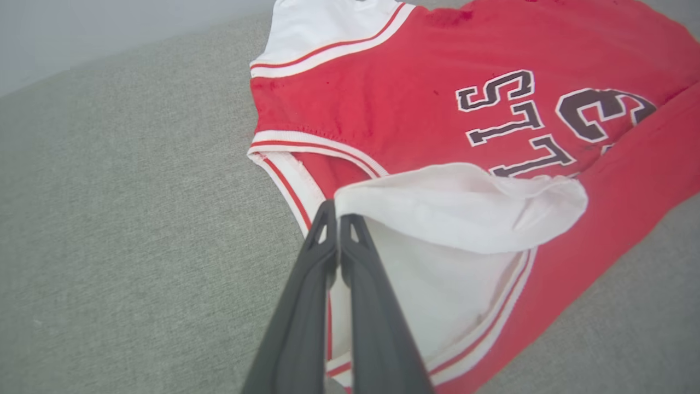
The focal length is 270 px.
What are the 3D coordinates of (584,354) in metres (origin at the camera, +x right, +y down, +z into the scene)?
(0.137, 0.098, 0.149)

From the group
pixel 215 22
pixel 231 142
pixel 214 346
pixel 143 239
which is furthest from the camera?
pixel 215 22

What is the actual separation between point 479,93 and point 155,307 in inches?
10.76

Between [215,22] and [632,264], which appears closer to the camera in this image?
[632,264]

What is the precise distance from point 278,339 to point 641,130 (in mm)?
279

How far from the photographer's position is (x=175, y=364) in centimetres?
14.4

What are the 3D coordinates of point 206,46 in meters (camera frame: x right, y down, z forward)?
(-0.145, -0.144, 0.267)

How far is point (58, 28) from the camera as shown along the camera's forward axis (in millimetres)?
279

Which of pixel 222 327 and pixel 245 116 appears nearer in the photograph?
pixel 222 327

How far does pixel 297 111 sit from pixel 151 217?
127 mm

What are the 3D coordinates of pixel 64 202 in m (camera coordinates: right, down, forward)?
(-0.211, 0.011, 0.188)

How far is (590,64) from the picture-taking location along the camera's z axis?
0.23 meters

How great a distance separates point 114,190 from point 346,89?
0.19 meters

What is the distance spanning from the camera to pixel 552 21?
256mm

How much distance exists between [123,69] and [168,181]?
0.16 meters

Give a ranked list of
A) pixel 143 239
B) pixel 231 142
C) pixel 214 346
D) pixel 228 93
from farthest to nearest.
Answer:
pixel 228 93 > pixel 231 142 > pixel 143 239 > pixel 214 346

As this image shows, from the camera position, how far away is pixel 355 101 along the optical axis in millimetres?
212

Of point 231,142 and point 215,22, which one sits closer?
point 231,142

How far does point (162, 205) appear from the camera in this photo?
0.18 meters

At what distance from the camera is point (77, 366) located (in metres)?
0.14

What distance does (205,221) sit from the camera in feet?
0.58

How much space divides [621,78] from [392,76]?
20.3cm

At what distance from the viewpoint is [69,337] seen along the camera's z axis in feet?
0.49
